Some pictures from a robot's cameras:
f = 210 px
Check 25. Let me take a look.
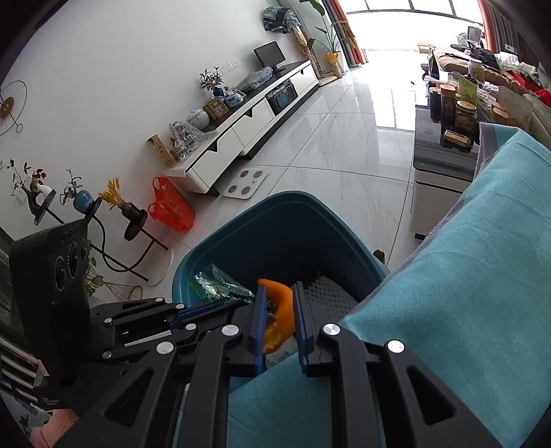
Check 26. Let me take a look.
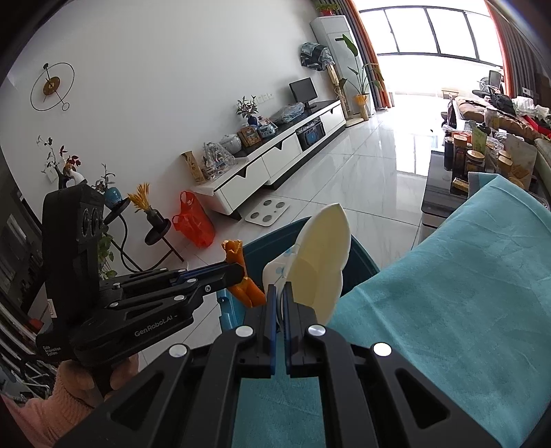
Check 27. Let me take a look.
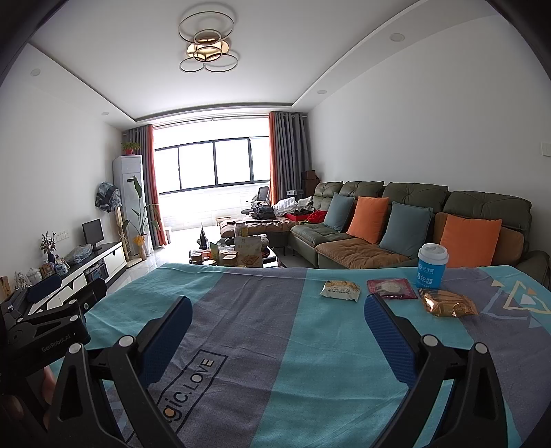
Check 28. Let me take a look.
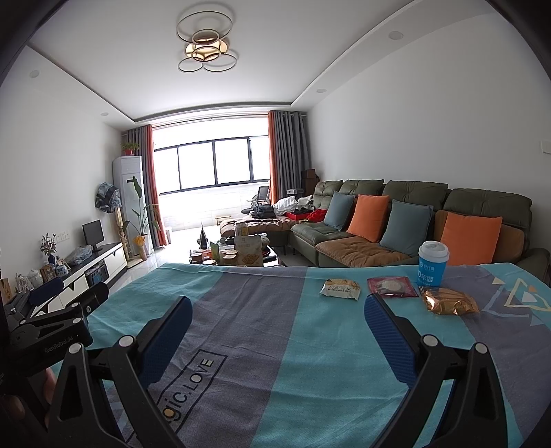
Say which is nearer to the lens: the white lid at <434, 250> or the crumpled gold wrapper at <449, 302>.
The crumpled gold wrapper, by the look of it.
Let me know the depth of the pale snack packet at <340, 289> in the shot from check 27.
32.0 cm or so.
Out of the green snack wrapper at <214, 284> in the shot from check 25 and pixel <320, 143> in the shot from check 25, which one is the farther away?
Pixel <320, 143> in the shot from check 25.
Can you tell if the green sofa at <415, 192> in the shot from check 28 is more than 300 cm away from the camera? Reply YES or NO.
NO
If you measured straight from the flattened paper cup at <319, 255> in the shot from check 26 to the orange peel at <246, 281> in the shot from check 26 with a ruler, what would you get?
About 8.8 cm.
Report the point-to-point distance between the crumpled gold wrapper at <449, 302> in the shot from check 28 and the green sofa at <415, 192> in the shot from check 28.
It's about 152.4 cm.
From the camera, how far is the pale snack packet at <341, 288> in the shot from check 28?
Roughly 31.6 cm from the viewpoint.
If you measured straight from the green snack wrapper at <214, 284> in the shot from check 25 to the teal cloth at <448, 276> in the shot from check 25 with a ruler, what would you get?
The distance is about 16.3 cm.
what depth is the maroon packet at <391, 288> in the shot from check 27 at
31.6 cm.
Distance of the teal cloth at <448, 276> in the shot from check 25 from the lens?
Estimated at 7.9 cm.
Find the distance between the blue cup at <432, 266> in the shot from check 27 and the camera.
Approximately 27.6 cm.
